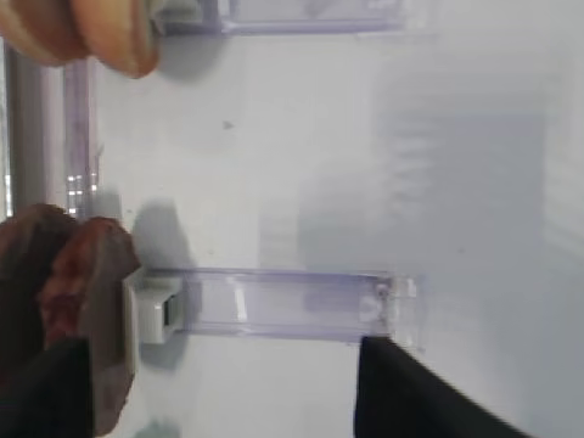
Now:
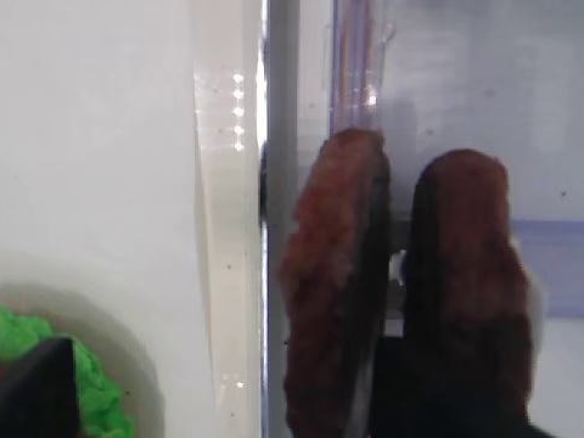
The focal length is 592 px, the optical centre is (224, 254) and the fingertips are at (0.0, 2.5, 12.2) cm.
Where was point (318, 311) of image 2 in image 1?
out of view
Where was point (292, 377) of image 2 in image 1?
out of view
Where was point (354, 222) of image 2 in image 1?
[4, 248]
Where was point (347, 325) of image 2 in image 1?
out of view
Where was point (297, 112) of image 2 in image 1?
[49, 196]
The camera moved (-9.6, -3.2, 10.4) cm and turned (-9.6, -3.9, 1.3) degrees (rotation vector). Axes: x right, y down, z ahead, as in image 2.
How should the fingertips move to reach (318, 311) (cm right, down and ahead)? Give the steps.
In image 1: out of view, so can't triangulate
Depth by eye ≈ 11.7 cm
Right of the camera = (x - centre x) × depth / focal length = (318 - 224) × 11.7 / 592 = 1.9 cm
Down from the camera = (y - centre y) × depth / focal length = (311 - 254) × 11.7 / 592 = 1.1 cm
From the fingertips = (right, down, depth) - fingertips = (1.9, 1.1, 11.7) - (0.0, 2.5, 12.2) = (1.9, -1.4, -0.5) cm
If I closed now, would that point be between the fingertips? maybe
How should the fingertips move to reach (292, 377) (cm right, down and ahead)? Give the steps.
In image 1: out of view, so can't triangulate
Depth by eye ≈ 12.3 cm
Right of the camera = (x - centre x) × depth / focal length = (292 - 224) × 12.3 / 592 = 1.4 cm
Down from the camera = (y - centre y) × depth / focal length = (377 - 254) × 12.3 / 592 = 2.6 cm
From the fingertips = (right, down, depth) - fingertips = (1.4, 2.6, 12.3) - (0.0, 2.5, 12.2) = (1.4, 0.1, 0.1) cm
If I closed now, would that point be between the fingertips? yes
